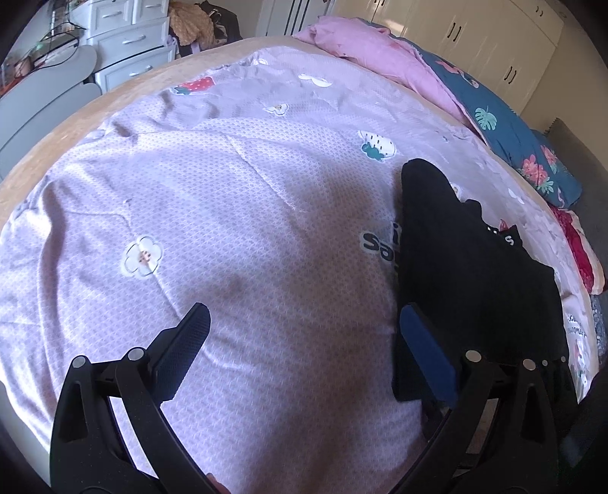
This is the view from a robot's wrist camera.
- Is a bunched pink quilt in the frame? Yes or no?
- Yes
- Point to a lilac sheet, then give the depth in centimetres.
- (x=227, y=198), 18.7 cm
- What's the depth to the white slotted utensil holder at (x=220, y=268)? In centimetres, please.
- I can't spot any white slotted utensil holder.
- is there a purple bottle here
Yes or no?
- No
